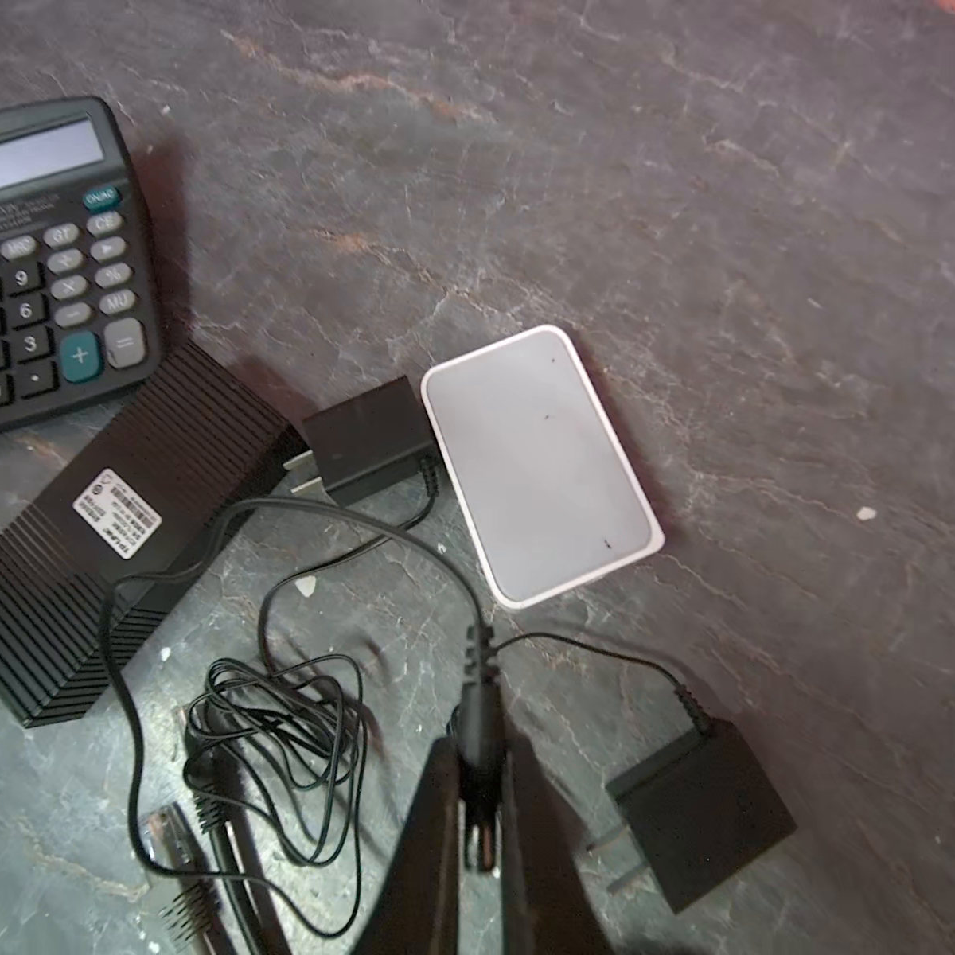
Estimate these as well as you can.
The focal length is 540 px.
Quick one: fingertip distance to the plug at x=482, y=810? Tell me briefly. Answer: The separation between the fingertips and the plug at x=482, y=810 measures 1.3 centimetres.
